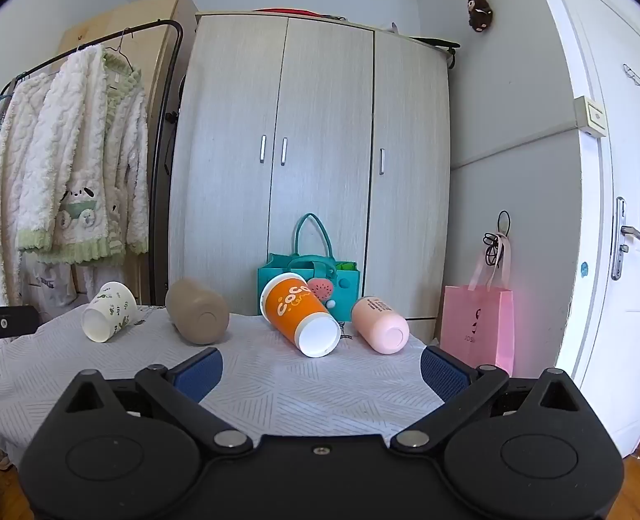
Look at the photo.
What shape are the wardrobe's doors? Tall rectangles
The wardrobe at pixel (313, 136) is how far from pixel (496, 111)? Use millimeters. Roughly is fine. 674 millimeters
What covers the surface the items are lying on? A pale, patterned cloth
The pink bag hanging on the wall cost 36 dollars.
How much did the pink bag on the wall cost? The pink bag cost 36 dollars.
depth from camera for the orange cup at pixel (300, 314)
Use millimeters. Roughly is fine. 393 millimeters
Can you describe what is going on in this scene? A black gripper faces a cloth-covered surface where several cups and similar containers lie on their sides near a green bag. Behind them stands a tall pale wardrobe, with fluffy clothes hanging on a rack to the left. A pink bag hangs on the wall to the right, beside a white door.
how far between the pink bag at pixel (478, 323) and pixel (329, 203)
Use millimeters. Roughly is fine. 642 millimeters
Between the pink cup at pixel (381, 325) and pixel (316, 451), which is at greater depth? The pink cup at pixel (381, 325)
